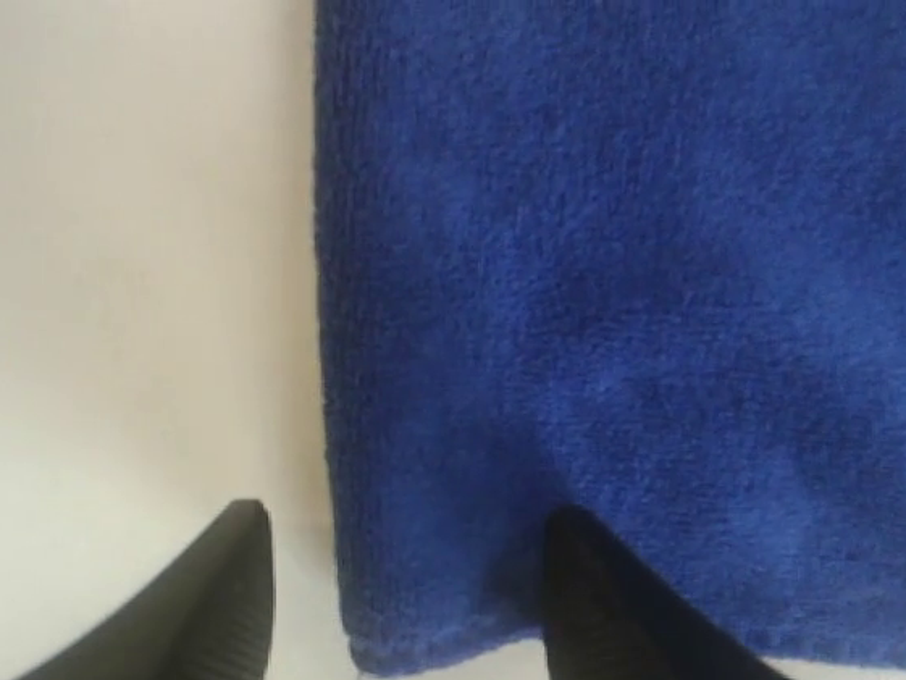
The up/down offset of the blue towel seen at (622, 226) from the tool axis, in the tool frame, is 2 in up.
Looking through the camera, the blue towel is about 4 in away.
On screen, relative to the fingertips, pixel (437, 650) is lower.
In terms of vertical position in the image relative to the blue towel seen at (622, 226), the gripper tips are further down.
